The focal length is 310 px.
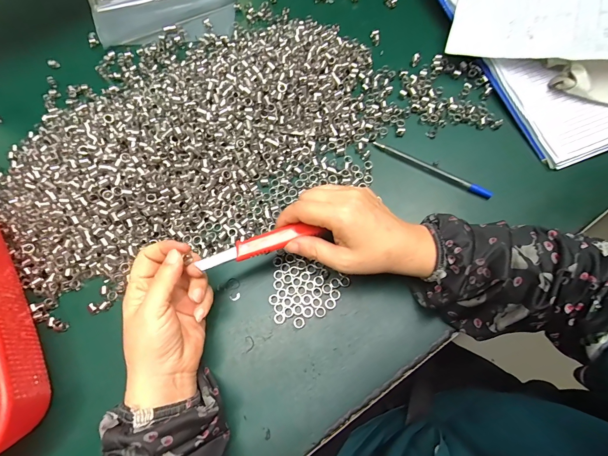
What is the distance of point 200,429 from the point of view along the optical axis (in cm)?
24.2

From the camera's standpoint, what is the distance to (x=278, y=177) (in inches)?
14.25

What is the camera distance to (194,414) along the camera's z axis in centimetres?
23.3

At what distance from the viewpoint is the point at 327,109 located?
379 millimetres

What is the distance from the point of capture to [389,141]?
0.375 metres

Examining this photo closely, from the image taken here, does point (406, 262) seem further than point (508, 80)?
No

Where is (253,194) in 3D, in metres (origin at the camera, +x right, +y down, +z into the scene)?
(-0.058, -0.038, 0.355)

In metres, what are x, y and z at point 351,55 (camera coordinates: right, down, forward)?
(0.063, -0.230, 0.414)

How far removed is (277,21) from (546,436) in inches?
21.20

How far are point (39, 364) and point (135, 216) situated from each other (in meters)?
0.164

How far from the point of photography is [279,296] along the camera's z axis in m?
0.315

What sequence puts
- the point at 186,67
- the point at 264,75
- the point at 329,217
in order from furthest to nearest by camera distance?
the point at 186,67 → the point at 264,75 → the point at 329,217

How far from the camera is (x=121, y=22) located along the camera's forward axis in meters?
0.446

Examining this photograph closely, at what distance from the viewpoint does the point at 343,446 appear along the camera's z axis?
42.4 cm

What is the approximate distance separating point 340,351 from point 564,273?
0.649ft

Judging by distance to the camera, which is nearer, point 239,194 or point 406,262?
point 406,262

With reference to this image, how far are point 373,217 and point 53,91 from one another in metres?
0.471

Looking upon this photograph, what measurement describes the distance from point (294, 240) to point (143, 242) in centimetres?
17.4

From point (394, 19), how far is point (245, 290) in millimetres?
428

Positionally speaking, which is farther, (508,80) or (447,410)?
(508,80)

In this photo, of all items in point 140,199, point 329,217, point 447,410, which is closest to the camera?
point 329,217

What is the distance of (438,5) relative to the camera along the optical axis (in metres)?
0.425

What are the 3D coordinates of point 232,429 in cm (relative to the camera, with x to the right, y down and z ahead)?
(-6.5, 18.3, 28.4)
